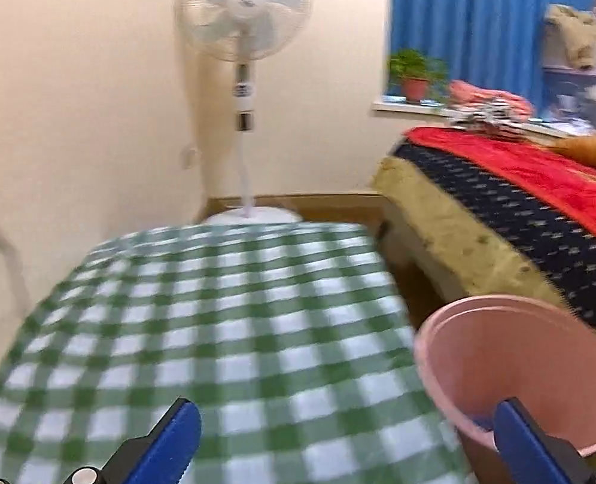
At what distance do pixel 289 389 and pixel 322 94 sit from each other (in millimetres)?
1444

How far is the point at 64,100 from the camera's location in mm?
480

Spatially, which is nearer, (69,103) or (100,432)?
(100,432)

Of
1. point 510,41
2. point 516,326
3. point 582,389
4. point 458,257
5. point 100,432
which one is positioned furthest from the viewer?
point 510,41

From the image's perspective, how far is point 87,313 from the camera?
0.407 m

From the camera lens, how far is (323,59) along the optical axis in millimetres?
1450

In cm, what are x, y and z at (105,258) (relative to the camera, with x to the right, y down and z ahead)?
(-32.3, 1.7, 55.6)

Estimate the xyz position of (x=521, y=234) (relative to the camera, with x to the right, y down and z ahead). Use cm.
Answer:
(34.7, -2.3, 50.2)

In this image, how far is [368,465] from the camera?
22.3cm

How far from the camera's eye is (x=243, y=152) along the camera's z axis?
54.66 inches

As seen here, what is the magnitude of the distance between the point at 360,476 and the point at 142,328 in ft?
0.953

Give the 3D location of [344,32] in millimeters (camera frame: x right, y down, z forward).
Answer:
(165, -916, 1400)

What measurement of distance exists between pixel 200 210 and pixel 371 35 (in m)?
1.052

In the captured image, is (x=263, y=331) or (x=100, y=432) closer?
(x=100, y=432)

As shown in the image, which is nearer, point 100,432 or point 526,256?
point 100,432

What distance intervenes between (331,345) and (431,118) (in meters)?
1.536

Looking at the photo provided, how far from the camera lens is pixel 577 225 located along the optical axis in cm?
38.7

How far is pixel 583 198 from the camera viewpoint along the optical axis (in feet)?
1.433

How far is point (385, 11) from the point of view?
1.369 meters

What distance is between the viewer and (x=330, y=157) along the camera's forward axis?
1643mm

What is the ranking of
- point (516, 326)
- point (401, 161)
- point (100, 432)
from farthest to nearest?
1. point (401, 161)
2. point (516, 326)
3. point (100, 432)

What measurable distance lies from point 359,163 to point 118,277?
136.4 centimetres

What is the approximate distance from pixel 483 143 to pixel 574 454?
0.887 metres
